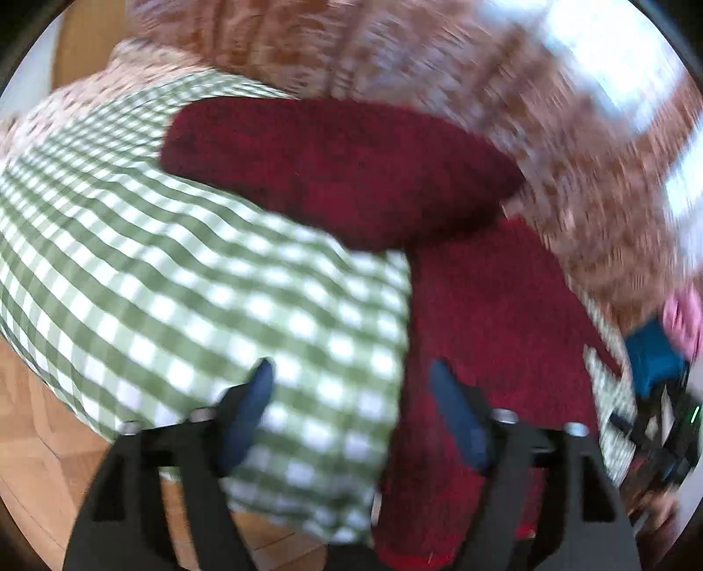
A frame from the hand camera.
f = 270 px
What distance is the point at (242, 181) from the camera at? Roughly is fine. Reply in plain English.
The z-distance from the camera to the point at (242, 181) is 25 cm.
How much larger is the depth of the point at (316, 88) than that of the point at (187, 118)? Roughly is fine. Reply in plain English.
The depth offset of the point at (316, 88) relative to the point at (187, 118) is 20 cm.
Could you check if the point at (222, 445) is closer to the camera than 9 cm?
Yep
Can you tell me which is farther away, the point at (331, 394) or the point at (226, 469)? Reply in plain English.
Of the point at (331, 394) and the point at (226, 469), the more distant from the viewpoint is the point at (331, 394).
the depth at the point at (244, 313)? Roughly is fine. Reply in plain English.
The point at (244, 313) is at a depth of 19 cm.
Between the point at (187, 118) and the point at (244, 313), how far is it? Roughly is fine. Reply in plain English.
A string stretched from the point at (244, 313) to the point at (187, 118) would measure 28 cm.
